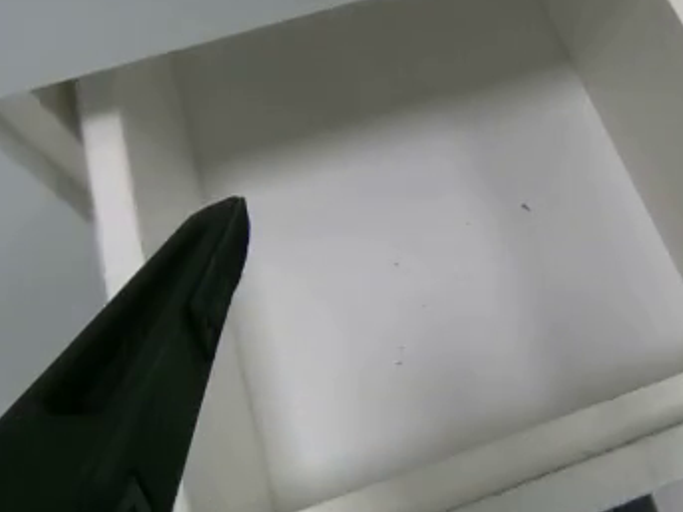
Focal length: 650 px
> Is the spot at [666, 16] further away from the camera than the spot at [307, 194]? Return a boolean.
False
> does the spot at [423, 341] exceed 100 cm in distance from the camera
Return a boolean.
False
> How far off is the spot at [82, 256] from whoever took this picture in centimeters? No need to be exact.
41 cm.
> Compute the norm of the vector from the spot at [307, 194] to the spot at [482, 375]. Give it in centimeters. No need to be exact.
17 cm.
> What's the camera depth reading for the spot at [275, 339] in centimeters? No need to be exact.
43 cm.
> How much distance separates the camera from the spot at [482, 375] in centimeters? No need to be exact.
40 cm.
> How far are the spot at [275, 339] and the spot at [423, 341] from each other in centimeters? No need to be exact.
9 cm.
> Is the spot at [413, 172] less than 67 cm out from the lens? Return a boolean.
True
